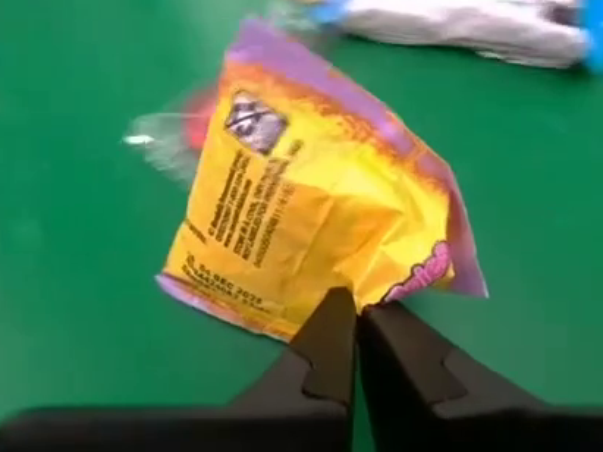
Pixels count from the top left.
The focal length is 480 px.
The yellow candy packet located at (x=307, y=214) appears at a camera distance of 101 mm.
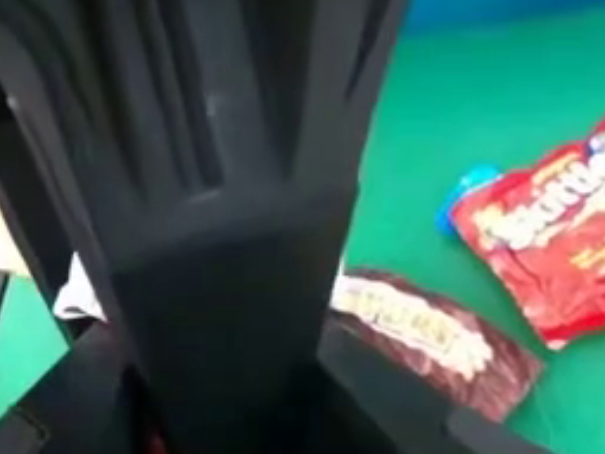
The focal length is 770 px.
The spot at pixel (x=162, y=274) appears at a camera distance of 76 mm.
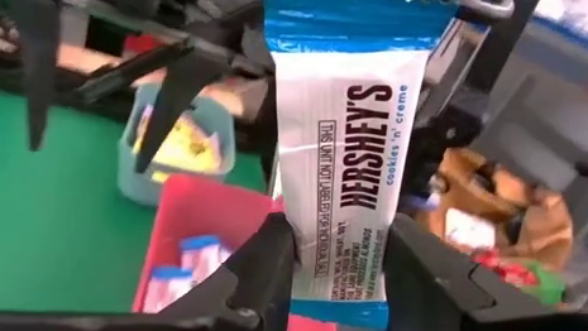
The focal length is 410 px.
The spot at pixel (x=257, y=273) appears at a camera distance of 71 mm.
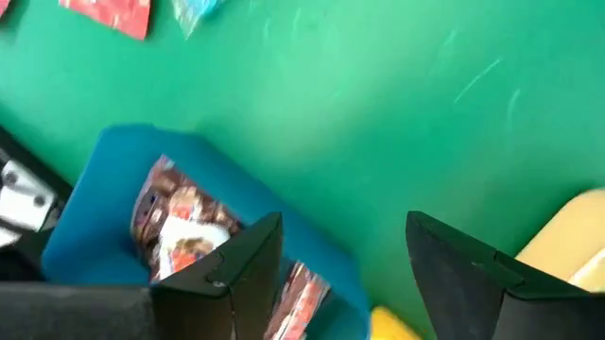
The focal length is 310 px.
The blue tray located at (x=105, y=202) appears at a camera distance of 205 mm.
